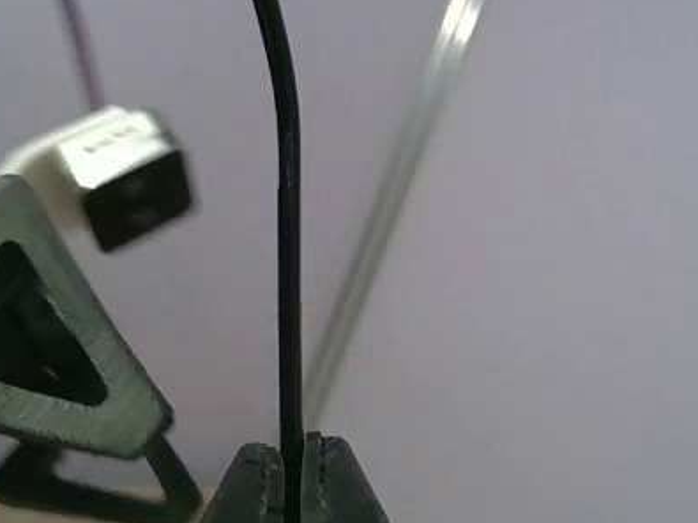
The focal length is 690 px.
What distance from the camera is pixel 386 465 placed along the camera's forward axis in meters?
0.823

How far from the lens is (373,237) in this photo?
34.92 inches

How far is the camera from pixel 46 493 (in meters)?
0.238

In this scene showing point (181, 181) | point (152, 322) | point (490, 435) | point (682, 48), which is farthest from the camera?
point (152, 322)

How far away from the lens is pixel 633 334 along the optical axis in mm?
618

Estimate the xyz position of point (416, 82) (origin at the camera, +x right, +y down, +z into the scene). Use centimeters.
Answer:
(8.2, -22.2, 86.2)

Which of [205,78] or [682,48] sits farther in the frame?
[205,78]

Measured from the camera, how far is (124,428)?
0.168 m

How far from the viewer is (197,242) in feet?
2.566

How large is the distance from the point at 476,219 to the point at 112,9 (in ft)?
1.431

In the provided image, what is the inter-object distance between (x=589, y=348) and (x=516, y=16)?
369 mm

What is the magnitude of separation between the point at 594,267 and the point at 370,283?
0.312 meters

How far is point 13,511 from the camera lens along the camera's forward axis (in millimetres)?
664

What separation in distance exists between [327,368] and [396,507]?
0.205m

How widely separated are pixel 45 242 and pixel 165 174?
85 mm

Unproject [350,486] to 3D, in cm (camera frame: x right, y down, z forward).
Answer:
(0.0, 2.5, 7.9)

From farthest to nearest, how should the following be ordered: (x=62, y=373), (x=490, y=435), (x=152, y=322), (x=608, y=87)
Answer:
(x=152, y=322) > (x=490, y=435) > (x=608, y=87) > (x=62, y=373)

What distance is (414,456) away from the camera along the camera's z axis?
79.1cm

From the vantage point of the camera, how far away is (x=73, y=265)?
0.180 m

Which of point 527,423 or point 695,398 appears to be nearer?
point 695,398

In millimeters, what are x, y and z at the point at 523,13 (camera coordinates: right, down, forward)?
(189, -270, 762)

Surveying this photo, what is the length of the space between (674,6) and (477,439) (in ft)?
1.470

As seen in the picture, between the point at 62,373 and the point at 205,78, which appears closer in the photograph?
the point at 62,373
